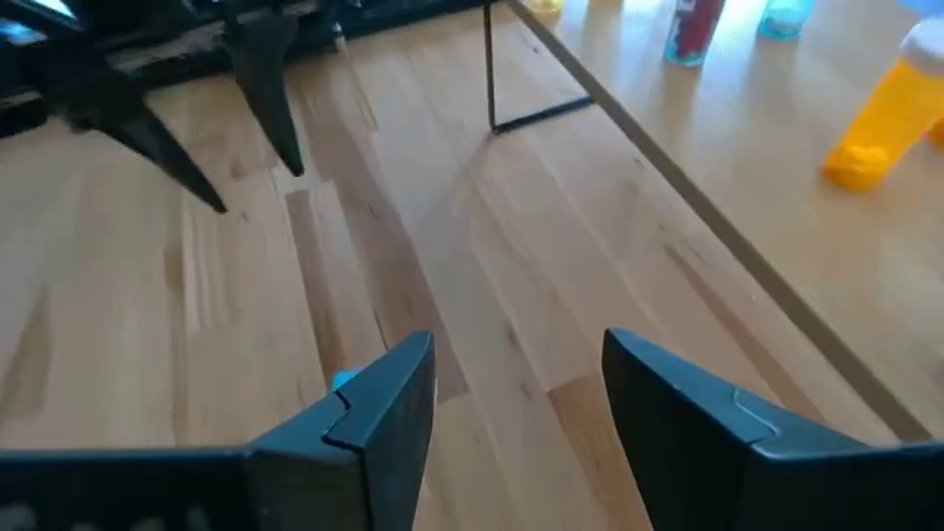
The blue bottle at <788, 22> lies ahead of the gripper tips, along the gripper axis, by 19.6 cm.
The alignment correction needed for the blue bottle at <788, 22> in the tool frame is 15.8 cm to the right and 9.0 cm up.
